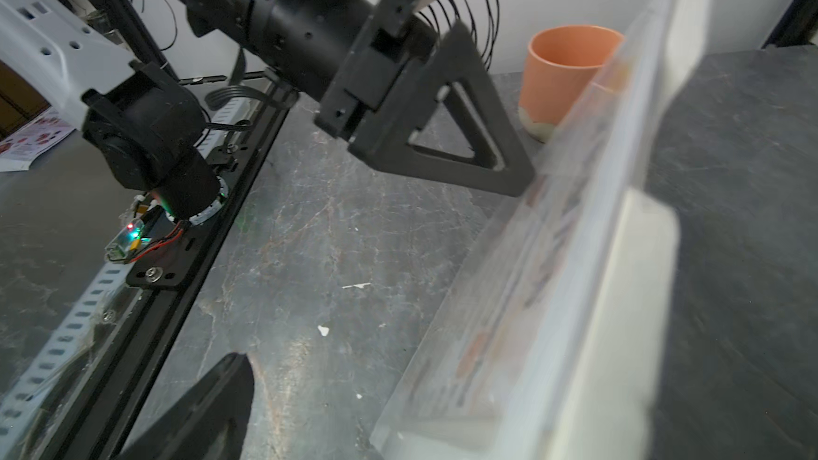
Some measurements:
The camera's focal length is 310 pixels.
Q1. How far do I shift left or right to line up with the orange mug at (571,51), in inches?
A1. 8.2 right

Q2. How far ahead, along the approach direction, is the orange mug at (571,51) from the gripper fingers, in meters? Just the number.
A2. 0.309

